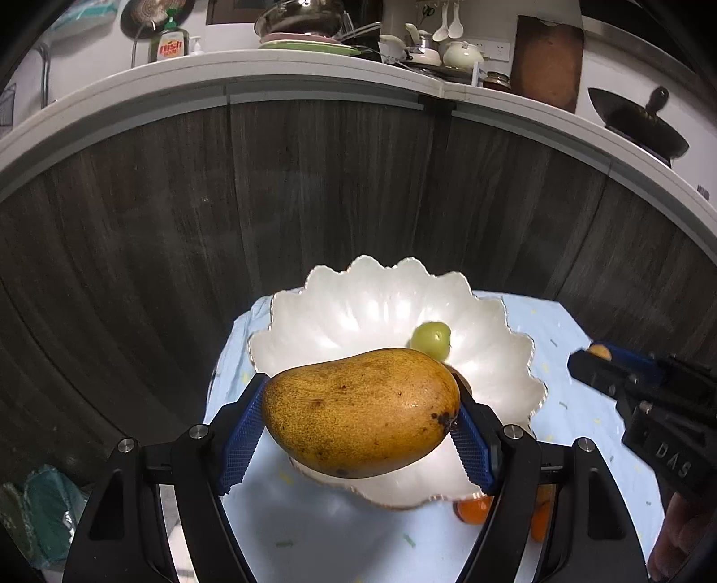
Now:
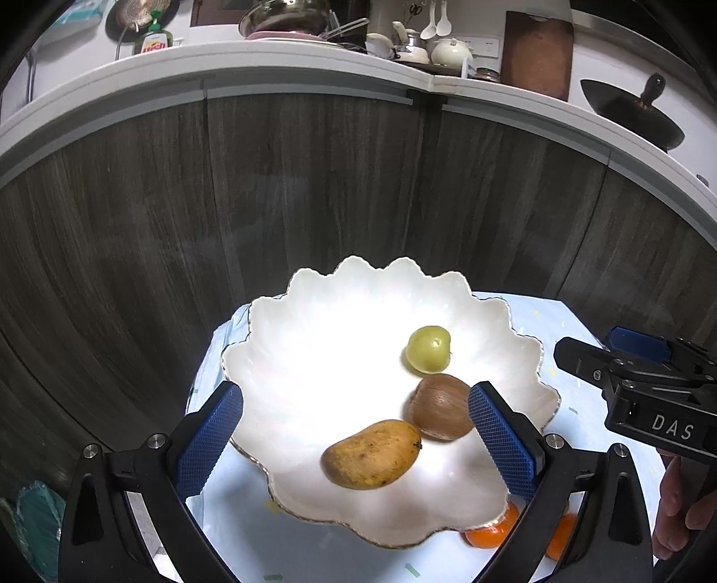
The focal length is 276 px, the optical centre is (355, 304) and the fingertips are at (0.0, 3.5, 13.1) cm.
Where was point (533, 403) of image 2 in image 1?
[520, 394]
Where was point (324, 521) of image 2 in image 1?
[336, 485]
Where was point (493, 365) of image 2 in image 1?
[488, 358]
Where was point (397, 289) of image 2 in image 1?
[404, 286]
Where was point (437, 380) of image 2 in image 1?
[437, 369]
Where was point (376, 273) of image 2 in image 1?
[385, 271]
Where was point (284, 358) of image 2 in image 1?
[302, 346]
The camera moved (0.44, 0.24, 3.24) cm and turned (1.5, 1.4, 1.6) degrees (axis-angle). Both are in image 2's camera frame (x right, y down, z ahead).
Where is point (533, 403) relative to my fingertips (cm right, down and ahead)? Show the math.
Match in image 1: (520, 394)
Lens distortion: too large to triangulate
Depth by eye ≈ 19.8 cm
Right of the camera ≈ 16.0 cm
Down from the camera ≈ 8.9 cm
Offset = (right, down, depth) − fingertips = (16.0, 8.9, 19.8) − (0.0, 3.5, 13.1) = (16.0, 5.4, 6.7) cm
Would the fingertips close on that exact spot? no
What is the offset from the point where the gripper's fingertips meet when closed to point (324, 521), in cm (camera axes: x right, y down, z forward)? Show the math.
Match in image 1: (336, 485)
Lens distortion: too large to triangulate
Depth by eye ≈ 11.9 cm
Right of the camera ≈ -1.7 cm
Down from the camera ≈ 12.1 cm
Offset = (right, down, depth) − fingertips = (-1.7, 12.1, 11.9) − (0.0, 3.5, 13.1) = (-1.7, 8.6, -1.2) cm
Would the fingertips close on that exact spot? no
